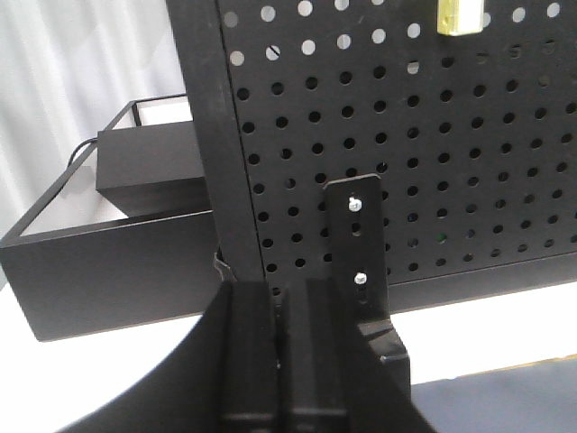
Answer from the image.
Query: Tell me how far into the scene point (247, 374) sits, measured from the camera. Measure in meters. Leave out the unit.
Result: 0.076
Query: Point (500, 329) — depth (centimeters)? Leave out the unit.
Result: 25.5
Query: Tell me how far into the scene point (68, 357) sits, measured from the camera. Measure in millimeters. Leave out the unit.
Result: 274
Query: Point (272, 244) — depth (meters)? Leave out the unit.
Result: 0.239
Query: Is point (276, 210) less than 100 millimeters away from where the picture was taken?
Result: No.
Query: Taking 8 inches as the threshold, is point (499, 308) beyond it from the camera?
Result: Yes.
